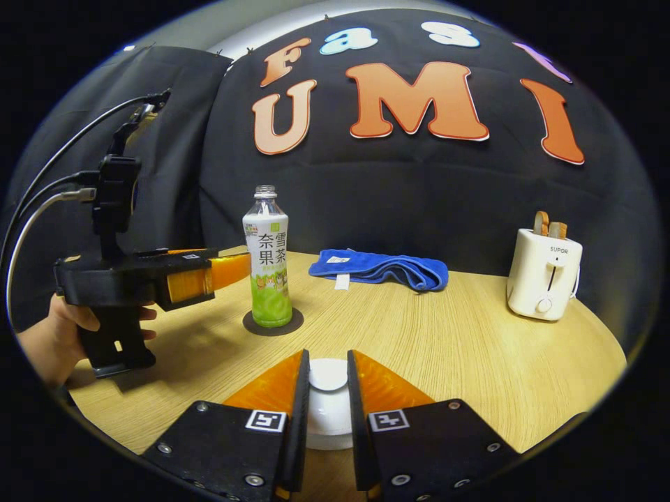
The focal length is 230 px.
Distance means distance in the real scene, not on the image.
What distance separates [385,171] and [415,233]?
188 millimetres

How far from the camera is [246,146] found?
69.6 centimetres

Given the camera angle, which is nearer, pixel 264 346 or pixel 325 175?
pixel 264 346

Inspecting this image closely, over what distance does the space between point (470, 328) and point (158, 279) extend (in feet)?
1.224

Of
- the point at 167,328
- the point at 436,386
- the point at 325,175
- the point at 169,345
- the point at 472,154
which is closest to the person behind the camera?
the point at 436,386

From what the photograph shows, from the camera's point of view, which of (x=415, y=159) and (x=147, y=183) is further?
(x=147, y=183)

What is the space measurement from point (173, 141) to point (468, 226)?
113.8 centimetres

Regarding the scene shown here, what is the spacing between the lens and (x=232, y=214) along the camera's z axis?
793 mm

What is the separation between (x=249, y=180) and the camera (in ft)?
2.341

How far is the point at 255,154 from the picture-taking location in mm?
680

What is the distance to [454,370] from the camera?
183 millimetres

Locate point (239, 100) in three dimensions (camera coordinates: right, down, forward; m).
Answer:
(-0.398, -0.738, 0.675)

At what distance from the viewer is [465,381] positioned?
0.527 ft

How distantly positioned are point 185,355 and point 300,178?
0.579 metres

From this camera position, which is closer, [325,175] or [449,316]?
[449,316]

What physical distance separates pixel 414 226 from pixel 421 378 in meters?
0.414

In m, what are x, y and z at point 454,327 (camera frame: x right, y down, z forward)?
(0.175, 0.124, 0.272)

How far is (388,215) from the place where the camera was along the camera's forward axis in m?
0.539

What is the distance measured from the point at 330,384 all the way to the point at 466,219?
0.491 meters

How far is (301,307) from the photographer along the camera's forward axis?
13.91 inches

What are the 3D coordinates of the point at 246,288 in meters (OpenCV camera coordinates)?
(-0.183, 0.087, 0.425)

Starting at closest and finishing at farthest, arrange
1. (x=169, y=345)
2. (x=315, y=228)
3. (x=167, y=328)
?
(x=169, y=345) → (x=167, y=328) → (x=315, y=228)

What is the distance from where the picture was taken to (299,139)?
58.9 cm
